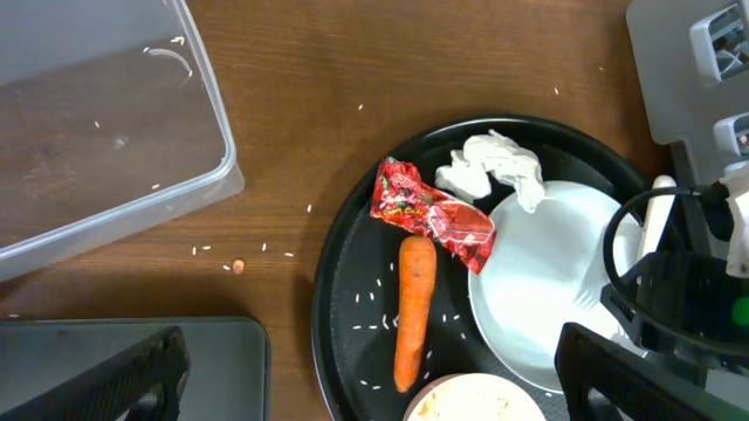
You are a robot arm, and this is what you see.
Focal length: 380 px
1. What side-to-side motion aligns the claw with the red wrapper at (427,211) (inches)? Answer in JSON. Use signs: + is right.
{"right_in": 1.8}
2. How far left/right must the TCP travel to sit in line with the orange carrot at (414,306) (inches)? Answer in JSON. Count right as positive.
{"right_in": 1.3}
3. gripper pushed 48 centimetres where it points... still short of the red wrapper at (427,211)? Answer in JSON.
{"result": false}
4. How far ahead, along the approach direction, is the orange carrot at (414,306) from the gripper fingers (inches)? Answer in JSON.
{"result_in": 7.0}
